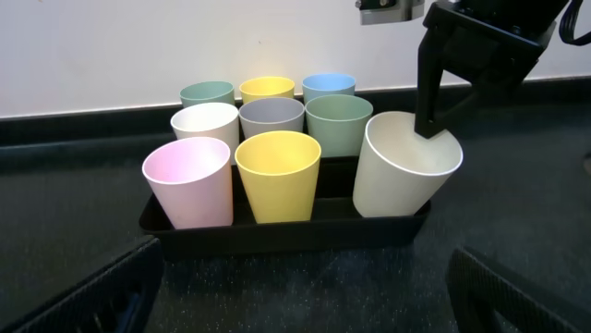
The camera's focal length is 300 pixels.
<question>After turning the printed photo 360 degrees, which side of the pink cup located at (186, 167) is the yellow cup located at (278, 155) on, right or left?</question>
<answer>Right</answer>
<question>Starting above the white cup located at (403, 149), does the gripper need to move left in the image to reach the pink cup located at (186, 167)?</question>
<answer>Yes</answer>
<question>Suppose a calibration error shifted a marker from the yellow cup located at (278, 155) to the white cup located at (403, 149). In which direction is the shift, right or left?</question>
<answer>Right</answer>
